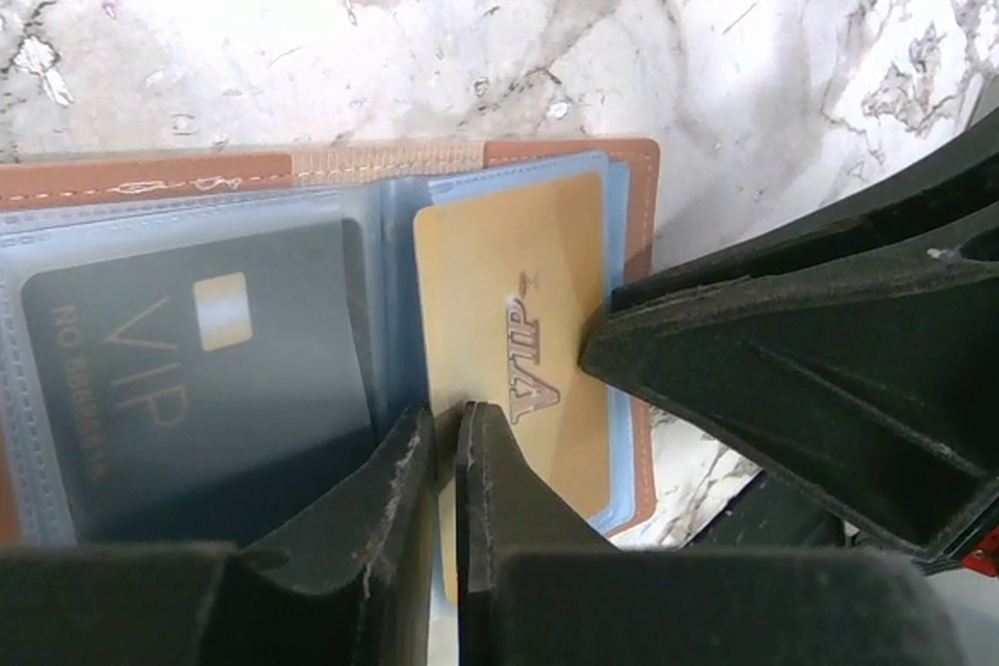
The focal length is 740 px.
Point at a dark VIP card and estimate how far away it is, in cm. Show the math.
Location: (193, 338)
Edges: (50, 422), (362, 369)
Apparent size = sqrt((362 - 50)^2 + (422 - 369)^2) = 316 px
True size: about 5.1 cm
Distance from the camera = focal length * true size / apparent size = 740 * 5.1 / 316 = 11.9 cm
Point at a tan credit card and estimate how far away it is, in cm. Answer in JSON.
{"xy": [511, 245], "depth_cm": 15.3}
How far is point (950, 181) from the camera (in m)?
0.14
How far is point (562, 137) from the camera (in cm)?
16.7
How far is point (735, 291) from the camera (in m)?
0.15
